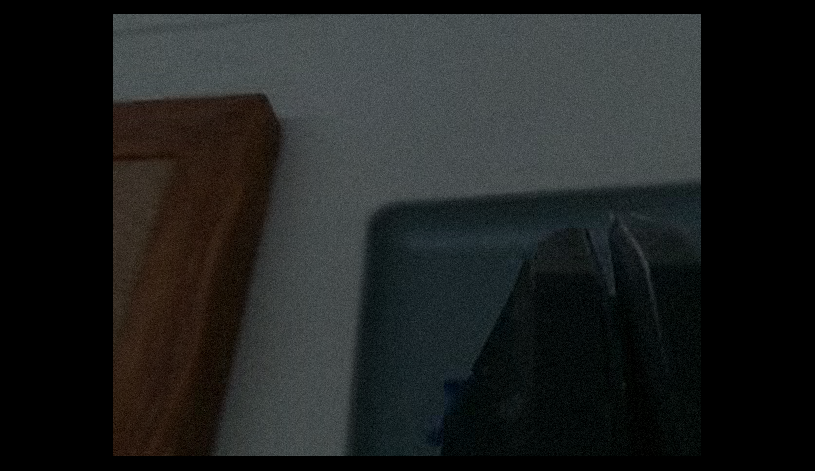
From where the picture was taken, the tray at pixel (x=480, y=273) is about 17.2 cm away.
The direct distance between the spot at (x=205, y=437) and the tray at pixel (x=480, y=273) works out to 6.4 cm.
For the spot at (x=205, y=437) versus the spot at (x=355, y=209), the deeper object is the spot at (x=355, y=209).
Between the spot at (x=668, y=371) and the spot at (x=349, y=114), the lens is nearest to the spot at (x=668, y=371).
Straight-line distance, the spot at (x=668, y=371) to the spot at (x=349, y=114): 16.3 cm.
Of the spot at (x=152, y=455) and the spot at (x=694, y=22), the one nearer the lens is the spot at (x=152, y=455).
